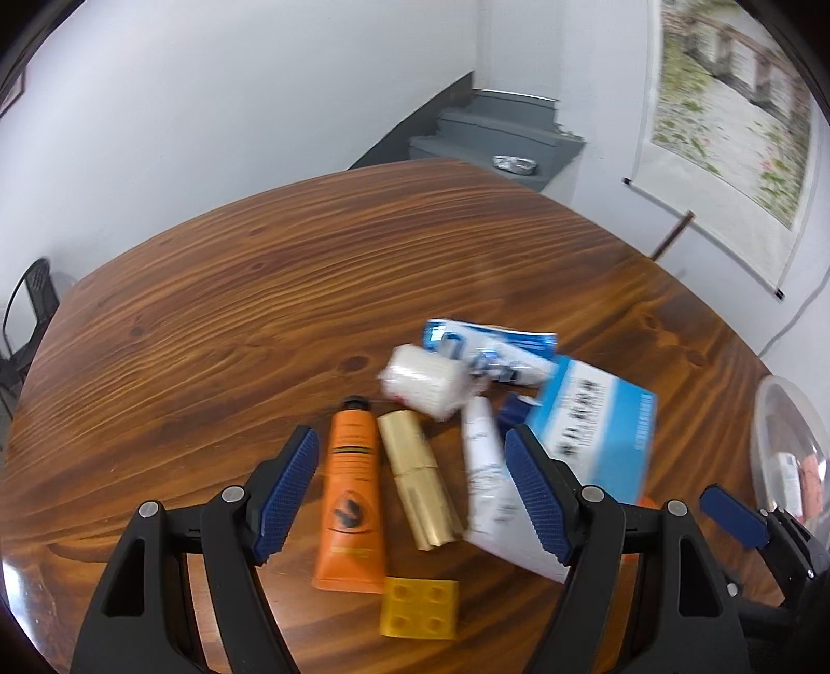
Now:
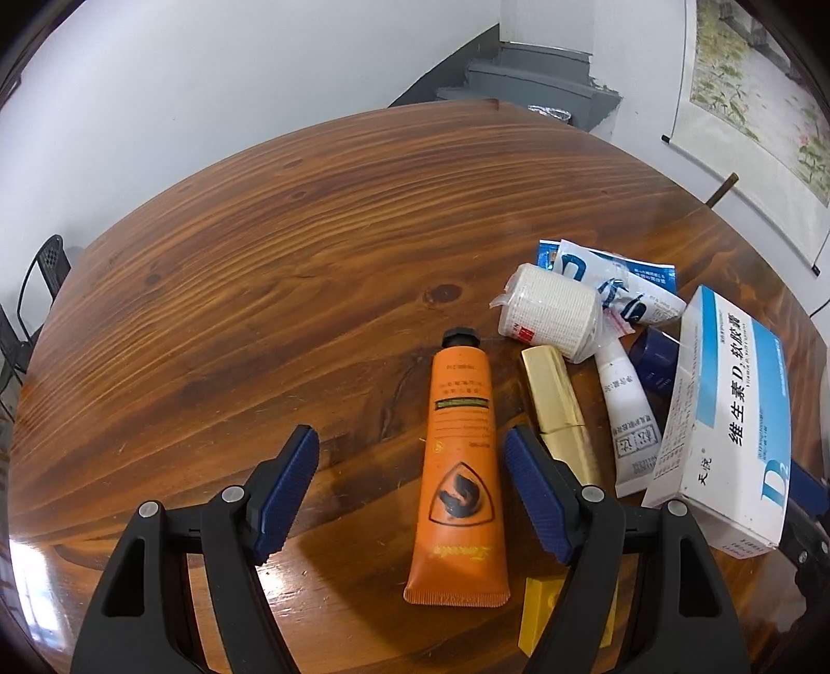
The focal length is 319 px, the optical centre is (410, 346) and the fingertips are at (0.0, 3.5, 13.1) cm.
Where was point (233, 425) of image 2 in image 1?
[198, 456]
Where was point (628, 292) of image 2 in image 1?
[502, 360]
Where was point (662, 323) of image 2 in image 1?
[536, 385]
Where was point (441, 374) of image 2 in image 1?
[338, 429]
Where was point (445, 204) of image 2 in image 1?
[372, 281]
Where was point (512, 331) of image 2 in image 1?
[391, 397]
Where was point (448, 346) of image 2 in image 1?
[345, 409]
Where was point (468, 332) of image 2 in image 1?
[359, 399]
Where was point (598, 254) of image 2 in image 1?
[478, 328]
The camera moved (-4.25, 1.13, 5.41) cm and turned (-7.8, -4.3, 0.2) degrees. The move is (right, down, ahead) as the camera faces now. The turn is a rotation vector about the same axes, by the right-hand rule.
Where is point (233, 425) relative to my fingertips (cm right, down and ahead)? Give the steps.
Same point in image 1: (198, 456)
Lens distortion: too large to triangulate
Depth by eye ≈ 13.8 cm
Right of the camera ≈ -8.8 cm
Down from the camera ≈ 3.9 cm
Offset = (right, down, depth) - fingertips = (-8.8, 3.9, 13.8) - (0.0, 3.5, 13.1) = (-8.8, 0.4, 0.7) cm
If I closed now, would that point be between the fingertips? no
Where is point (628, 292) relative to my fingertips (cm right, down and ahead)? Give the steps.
Same point in image 1: (502, 360)
Lens distortion: too large to triangulate
Depth by eye ≈ 14.0 cm
Right of the camera ≈ 11.7 cm
Down from the camera ≈ -2.9 cm
Offset = (right, down, depth) - fingertips = (11.7, -2.9, 14.0) - (0.0, 3.5, 13.1) = (11.7, -6.4, 0.9) cm
If I closed now, would that point be between the fingertips? no
